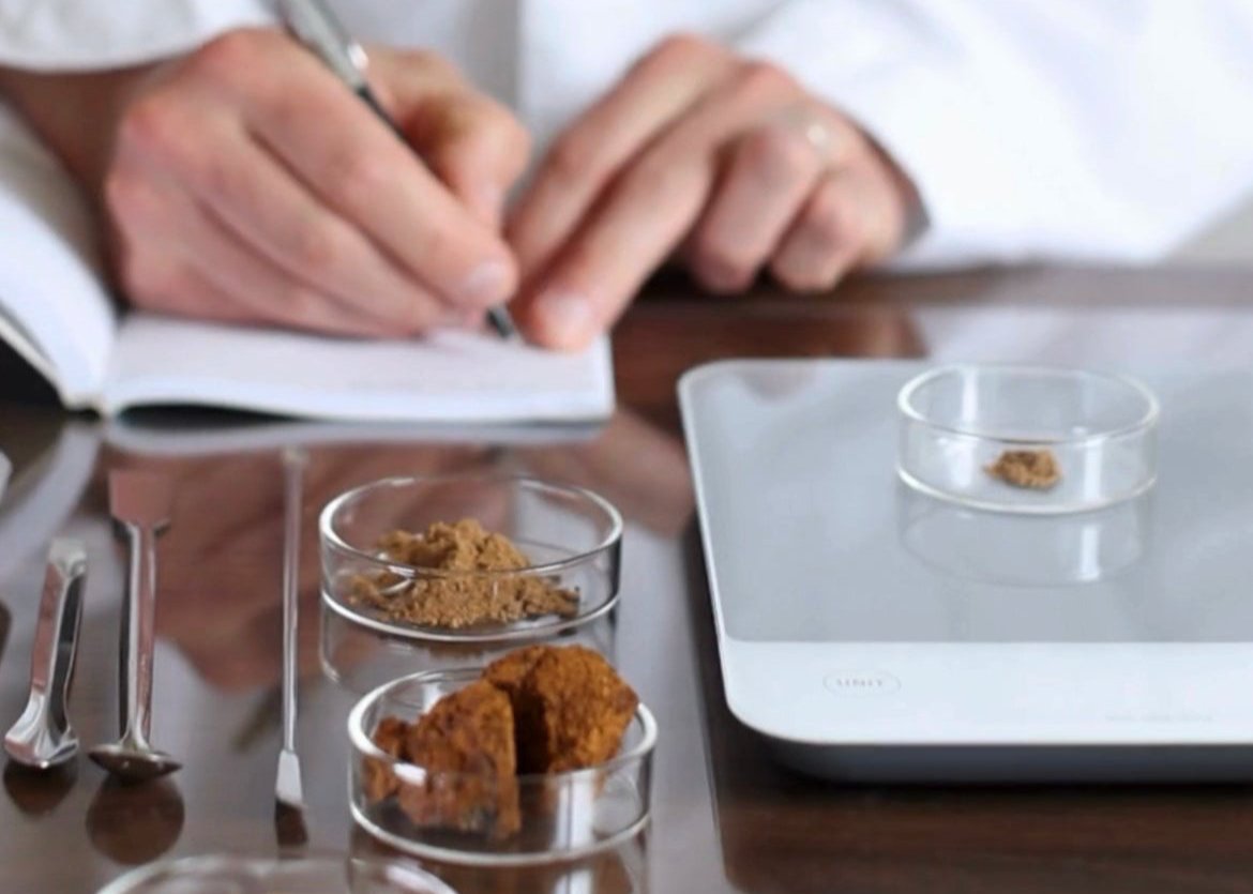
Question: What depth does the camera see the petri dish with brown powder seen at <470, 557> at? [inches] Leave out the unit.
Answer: 27.0

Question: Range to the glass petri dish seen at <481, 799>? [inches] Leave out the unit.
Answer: 22.4

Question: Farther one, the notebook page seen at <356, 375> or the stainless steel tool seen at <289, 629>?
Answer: notebook page

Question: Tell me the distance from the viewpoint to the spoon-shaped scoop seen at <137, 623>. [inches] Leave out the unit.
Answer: 26.0

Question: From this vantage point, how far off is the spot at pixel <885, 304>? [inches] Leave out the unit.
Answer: 38.9

